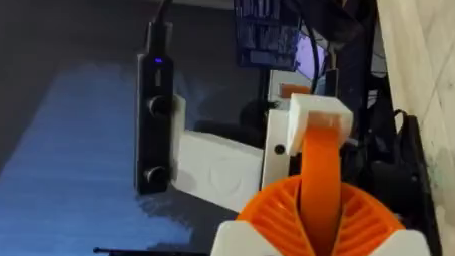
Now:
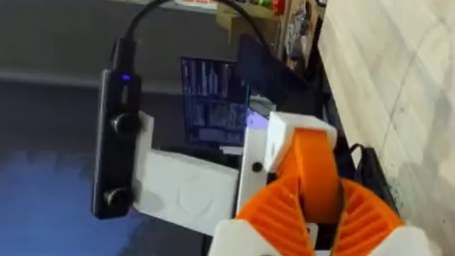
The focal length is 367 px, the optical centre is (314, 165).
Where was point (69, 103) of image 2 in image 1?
[127, 16]
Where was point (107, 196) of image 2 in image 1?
[147, 174]
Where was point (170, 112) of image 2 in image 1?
[223, 32]
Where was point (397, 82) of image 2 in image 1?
[449, 52]
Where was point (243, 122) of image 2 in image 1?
[293, 47]
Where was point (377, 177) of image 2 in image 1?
[415, 151]
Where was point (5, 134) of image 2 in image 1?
[72, 45]
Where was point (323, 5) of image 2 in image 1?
out of view
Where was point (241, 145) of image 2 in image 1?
[291, 70]
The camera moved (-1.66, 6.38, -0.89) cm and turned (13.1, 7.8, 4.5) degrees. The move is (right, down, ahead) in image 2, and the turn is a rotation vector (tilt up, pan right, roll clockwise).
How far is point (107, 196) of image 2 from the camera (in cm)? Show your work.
Match in image 1: (147, 174)
Lens distortion: small
Without the rotation = (147, 174) rotated by (-13.1, -7.8, -4.5) degrees = (79, 281)
Parallax in y = 281 - 196 = 85 px
Pixels from centre = 281 - 165 = 116 px
Depth = (focal length * move down - pixels from centre * move ahead) / parallax = (367 * 6.38 - 116 * (-0.89)) / 85 = (2341.46 - (-103.24)) / 85 = 2444.7 / 85 = 28.8 cm
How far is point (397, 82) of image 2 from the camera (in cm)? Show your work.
Match in image 1: (449, 52)
Lens distortion: small
Without the rotation = (449, 52) rotated by (-13.1, -7.8, -4.5) degrees = (385, 134)
Parallax in y = 134 - 82 = 52 px
Pixels from centre = 134 - 165 = -31 px
Depth = (focal length * move down - pixels from centre * move ahead) / parallax = (367 * 6.38 - (-31) * (-0.89)) / 52 = (2341.46 - 27.59) / 52 = 2313.87 / 52 = 44.5 cm
